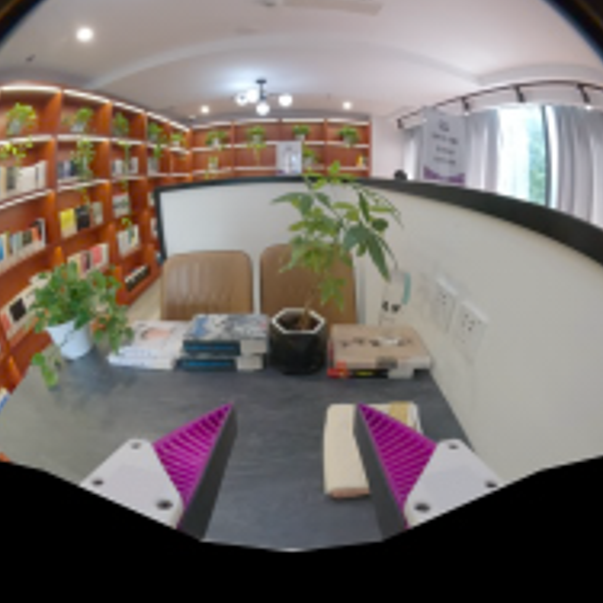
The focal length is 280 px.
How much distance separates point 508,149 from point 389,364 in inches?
98.40

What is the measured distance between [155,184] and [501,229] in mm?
4040

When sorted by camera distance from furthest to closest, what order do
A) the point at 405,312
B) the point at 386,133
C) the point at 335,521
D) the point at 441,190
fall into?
the point at 386,133 → the point at 405,312 → the point at 441,190 → the point at 335,521

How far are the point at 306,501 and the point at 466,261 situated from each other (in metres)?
0.522

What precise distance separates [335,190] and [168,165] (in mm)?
3220

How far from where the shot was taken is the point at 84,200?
179.5 centimetres

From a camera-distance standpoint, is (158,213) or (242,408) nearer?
(242,408)

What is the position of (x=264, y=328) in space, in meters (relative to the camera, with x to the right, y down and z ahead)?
(-0.089, 0.066, 0.677)

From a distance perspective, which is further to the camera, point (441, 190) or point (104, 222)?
point (104, 222)

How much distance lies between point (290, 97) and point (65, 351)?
2.967 meters

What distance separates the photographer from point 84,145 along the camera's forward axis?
1551mm

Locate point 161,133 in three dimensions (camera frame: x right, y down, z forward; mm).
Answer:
(-1956, -2383, 3070)

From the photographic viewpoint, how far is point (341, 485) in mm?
364

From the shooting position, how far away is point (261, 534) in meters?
0.300

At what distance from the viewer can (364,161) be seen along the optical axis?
14.420 feet

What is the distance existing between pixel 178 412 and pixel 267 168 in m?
4.671

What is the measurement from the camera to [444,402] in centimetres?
54.0

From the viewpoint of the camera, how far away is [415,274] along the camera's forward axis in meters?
0.734

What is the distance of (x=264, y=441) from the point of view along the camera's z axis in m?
0.471

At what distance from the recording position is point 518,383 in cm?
32.2

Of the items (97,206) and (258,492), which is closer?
(258,492)

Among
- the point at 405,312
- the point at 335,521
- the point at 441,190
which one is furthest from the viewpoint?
the point at 405,312

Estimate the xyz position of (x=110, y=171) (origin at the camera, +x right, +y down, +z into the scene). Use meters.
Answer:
(-1.866, -1.275, 2.050)
